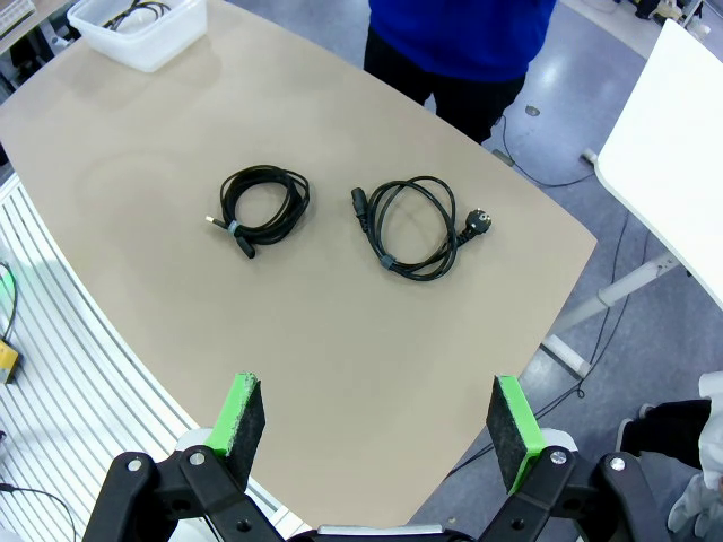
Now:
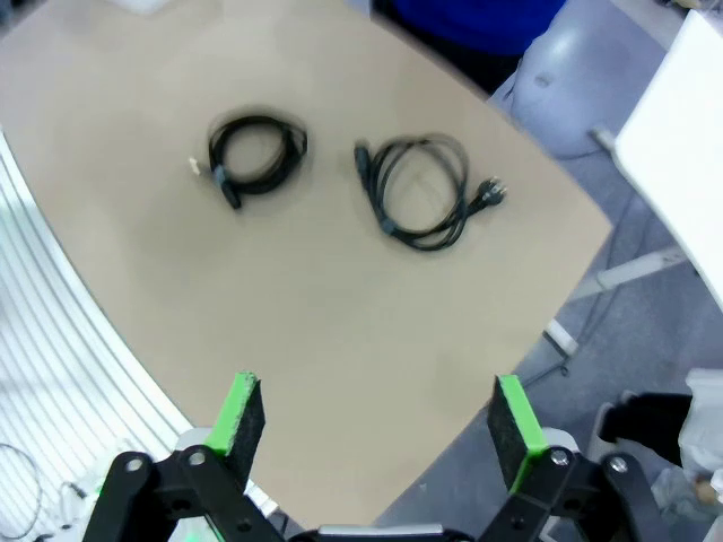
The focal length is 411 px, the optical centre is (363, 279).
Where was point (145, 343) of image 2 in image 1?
[174, 382]
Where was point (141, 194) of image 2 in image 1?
[163, 249]
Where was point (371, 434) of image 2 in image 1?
[387, 451]
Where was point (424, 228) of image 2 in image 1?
[419, 261]
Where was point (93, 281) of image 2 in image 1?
[122, 329]
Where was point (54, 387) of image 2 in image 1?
[87, 434]
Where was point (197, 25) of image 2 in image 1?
[199, 92]
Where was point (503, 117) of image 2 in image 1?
[489, 150]
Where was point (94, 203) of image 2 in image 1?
[119, 259]
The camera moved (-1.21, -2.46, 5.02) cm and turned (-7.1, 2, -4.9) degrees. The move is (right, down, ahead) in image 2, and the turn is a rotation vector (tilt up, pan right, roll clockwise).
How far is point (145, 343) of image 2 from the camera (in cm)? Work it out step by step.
In image 1: (174, 382)
Lens distortion: too large to triangulate
Depth: about 43.4 cm
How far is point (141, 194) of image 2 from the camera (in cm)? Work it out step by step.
In image 1: (163, 249)
Lens distortion: too large to triangulate
Depth: about 47.4 cm
